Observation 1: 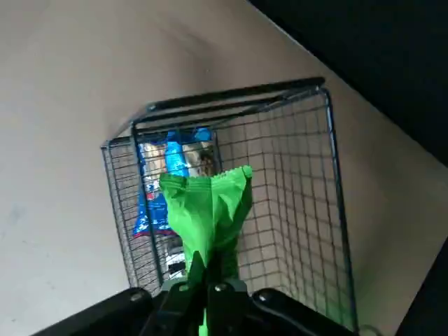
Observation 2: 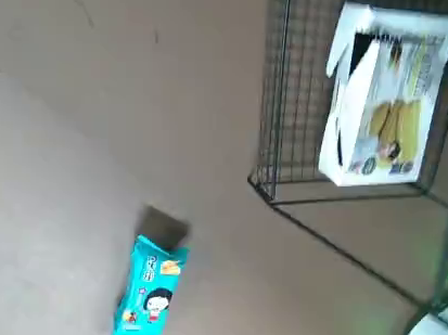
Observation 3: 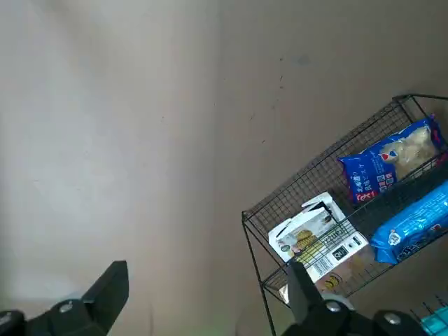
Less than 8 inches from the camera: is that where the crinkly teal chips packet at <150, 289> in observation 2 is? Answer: No.
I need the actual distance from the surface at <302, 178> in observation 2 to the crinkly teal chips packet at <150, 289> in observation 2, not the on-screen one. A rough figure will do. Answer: It comes to 8 inches.
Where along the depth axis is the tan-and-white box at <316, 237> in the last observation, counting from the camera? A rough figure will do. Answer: Estimated at 21 inches.
